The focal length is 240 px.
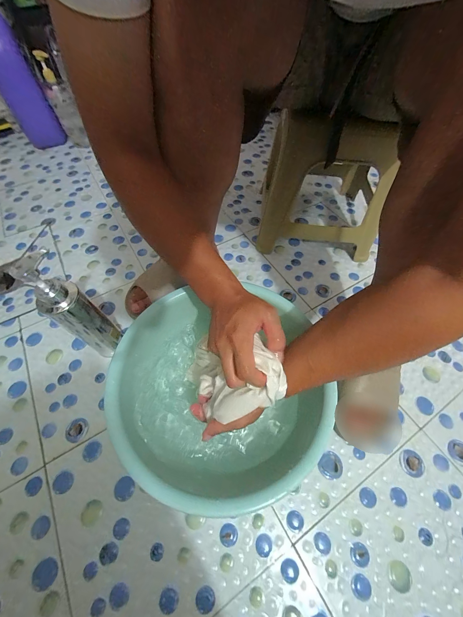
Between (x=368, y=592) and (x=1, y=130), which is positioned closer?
(x=368, y=592)

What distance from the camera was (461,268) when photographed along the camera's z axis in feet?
0.657

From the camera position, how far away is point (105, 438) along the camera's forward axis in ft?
1.419

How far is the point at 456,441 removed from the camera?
1.430 feet

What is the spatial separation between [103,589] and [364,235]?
2.657 ft

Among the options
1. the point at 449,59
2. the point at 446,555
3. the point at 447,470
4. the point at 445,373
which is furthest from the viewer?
the point at 445,373

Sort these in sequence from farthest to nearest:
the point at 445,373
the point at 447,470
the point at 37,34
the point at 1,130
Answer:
the point at 1,130 > the point at 37,34 > the point at 445,373 > the point at 447,470

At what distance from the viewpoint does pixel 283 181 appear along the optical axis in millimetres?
519

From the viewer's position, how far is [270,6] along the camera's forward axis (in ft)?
0.775

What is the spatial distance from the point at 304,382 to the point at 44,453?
1.524ft

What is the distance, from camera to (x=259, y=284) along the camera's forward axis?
0.611 m

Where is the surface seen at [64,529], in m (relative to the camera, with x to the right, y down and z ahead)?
(-0.256, 0.340, 0.369)

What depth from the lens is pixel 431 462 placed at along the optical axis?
41.9cm

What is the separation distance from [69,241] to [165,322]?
18.09 inches

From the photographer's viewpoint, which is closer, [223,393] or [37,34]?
[223,393]

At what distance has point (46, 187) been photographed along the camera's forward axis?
79.6cm

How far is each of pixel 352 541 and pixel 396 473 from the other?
0.129 meters

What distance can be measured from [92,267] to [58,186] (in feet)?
1.335

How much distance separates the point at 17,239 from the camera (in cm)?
67.0

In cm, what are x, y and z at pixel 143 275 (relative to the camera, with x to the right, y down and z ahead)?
(-20.6, -7.6, 56.1)

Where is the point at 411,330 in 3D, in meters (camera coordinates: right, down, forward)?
(0.166, 0.020, 0.223)

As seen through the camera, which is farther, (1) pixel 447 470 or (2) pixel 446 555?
(1) pixel 447 470

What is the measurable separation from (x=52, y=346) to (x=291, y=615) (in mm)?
611
